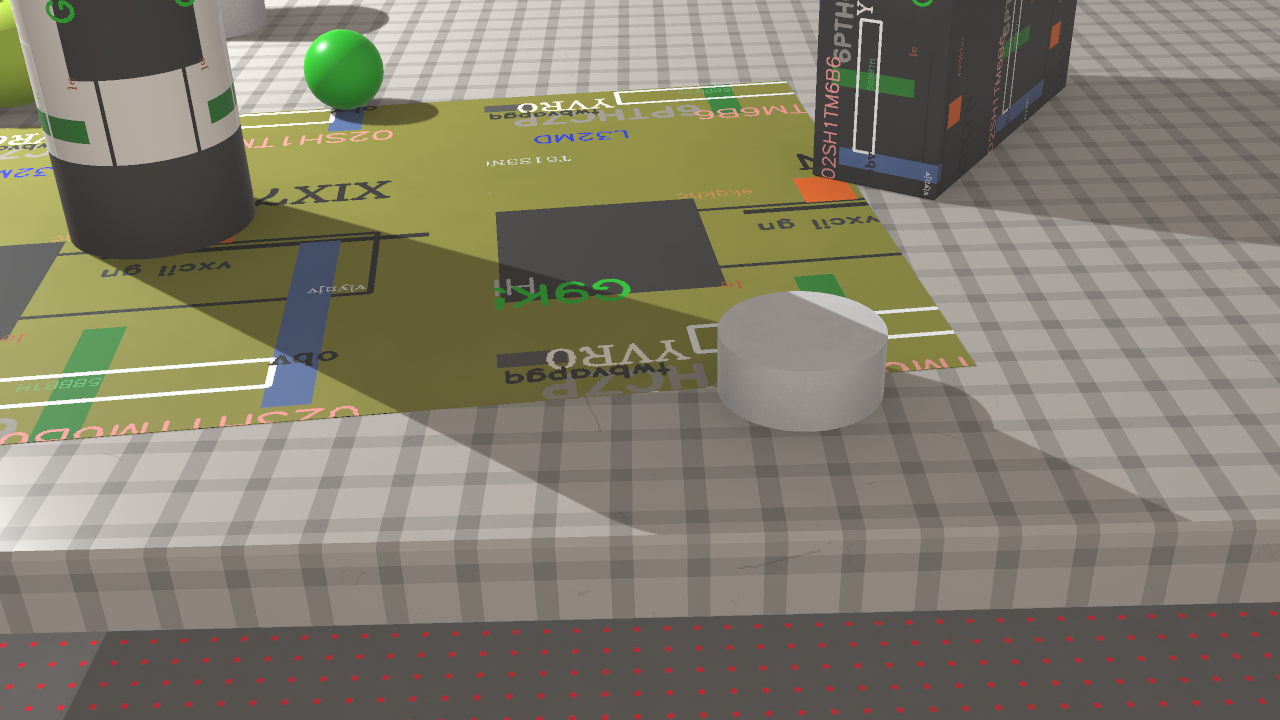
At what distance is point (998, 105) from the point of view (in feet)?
2.018

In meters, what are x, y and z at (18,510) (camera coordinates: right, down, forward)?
(-0.181, 0.044, 0.397)

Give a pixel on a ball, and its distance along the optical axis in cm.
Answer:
(343,69), 67.2 cm

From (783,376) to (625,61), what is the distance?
388mm

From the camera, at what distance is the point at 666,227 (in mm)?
560

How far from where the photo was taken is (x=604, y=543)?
14.90 inches

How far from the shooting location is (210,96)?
0.535m

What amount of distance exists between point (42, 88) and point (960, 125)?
0.370 meters

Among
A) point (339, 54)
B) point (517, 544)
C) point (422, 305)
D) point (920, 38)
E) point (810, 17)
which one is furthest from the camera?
point (810, 17)

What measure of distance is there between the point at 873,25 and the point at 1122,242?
0.133 metres

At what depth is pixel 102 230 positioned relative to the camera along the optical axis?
54.1 centimetres

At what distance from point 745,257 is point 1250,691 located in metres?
1.262

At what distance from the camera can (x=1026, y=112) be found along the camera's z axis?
654mm

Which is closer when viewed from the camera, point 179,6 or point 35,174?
point 179,6

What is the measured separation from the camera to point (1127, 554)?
0.381 m

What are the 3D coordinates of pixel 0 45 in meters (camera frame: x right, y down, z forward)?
(-0.320, -0.157, 0.680)

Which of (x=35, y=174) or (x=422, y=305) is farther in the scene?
(x=35, y=174)

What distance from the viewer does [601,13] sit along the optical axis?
845 millimetres
